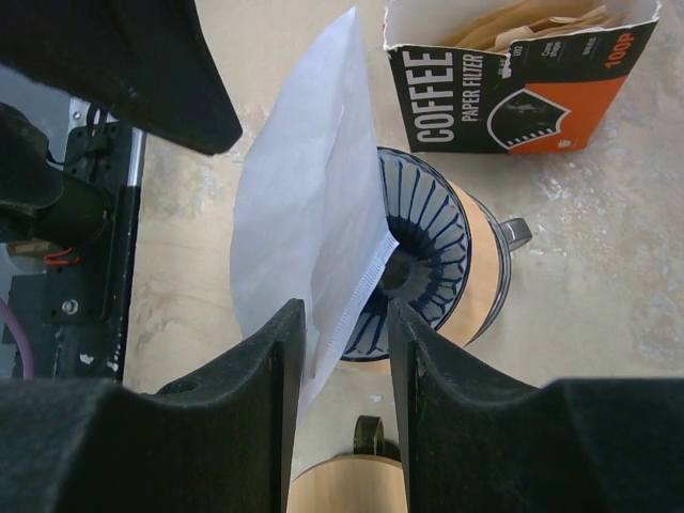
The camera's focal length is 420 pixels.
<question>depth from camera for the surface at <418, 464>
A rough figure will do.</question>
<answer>0.09 metres</answer>
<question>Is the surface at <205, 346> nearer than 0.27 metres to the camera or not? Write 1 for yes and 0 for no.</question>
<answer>0</answer>
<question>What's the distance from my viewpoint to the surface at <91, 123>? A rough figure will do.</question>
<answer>0.43 metres</answer>
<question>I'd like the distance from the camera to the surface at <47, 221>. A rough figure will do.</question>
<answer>0.35 metres</answer>
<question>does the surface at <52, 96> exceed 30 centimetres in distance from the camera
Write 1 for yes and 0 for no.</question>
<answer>1</answer>
